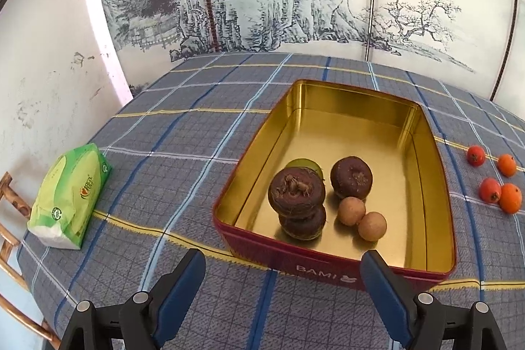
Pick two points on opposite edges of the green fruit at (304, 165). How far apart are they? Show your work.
Physical size ≈ 2.9 cm
Opposite edges: (291, 161), (322, 172)
Apparent size = sqrt((322 - 291)^2 + (172 - 161)^2) = 33 px
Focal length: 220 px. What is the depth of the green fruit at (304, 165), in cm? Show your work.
Depth = focal length * physical size / apparent size = 220 * 2.9 / 33 = 19.3 cm
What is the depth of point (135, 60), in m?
0.658
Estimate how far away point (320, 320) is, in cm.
14.2
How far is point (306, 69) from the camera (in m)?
0.432
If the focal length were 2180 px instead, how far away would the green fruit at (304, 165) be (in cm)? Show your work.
Depth = focal length * physical size / apparent size = 2180 * 2.9 / 33 = 191.6 cm
